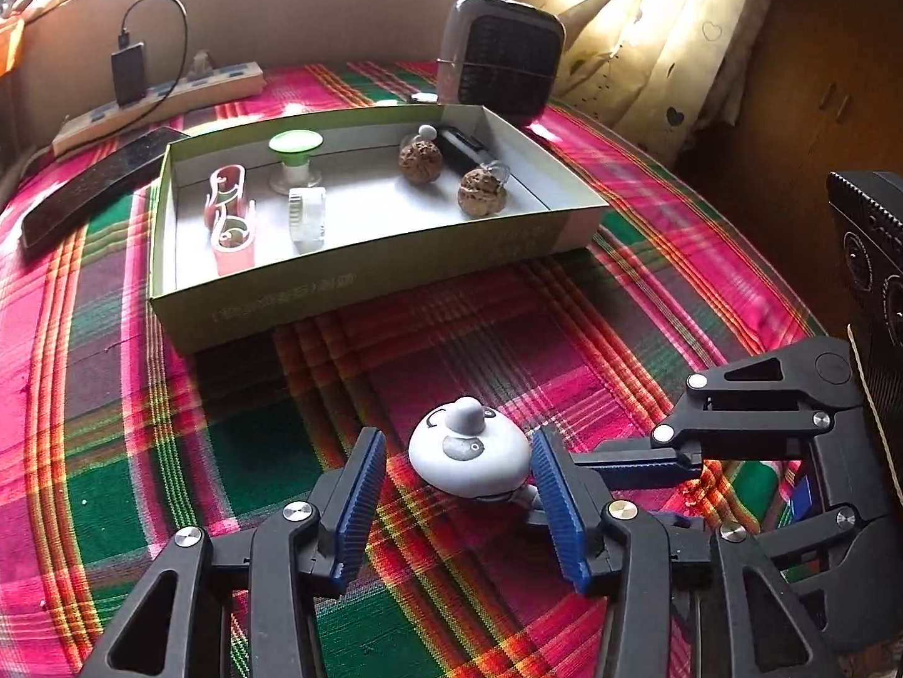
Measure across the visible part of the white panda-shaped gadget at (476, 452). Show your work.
Physical size ≈ 3.0 cm
Opposite edges: (470, 499), (484, 405)
Apparent size = √((484 − 470)² + (499 − 405)²) = 95 px
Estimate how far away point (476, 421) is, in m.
0.117
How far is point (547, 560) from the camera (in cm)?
11.9
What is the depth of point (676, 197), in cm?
36.2
